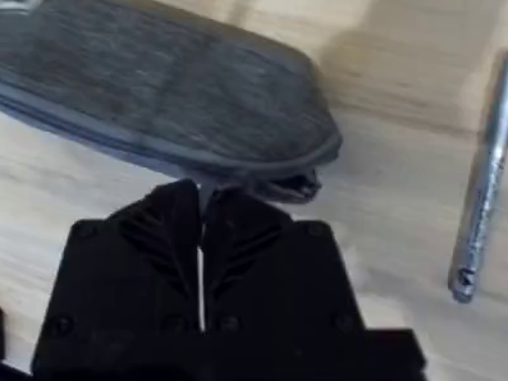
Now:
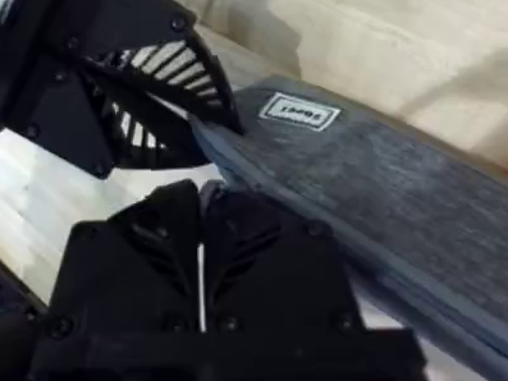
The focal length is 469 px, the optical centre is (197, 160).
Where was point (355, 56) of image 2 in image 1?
out of view
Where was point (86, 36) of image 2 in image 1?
out of view
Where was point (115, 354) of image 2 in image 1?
on the gripper
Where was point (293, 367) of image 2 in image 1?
on the gripper
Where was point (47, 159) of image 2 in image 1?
out of view
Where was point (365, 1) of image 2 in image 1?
out of view
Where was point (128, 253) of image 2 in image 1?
on the gripper
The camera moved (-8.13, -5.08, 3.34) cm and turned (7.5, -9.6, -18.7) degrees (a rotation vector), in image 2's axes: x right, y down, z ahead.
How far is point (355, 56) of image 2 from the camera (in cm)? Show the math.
In image 1: out of view, so can't triangulate
Depth ≈ 26.6 cm
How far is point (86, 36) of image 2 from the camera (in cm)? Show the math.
In image 1: out of view, so can't triangulate
Depth ≈ 19.5 cm
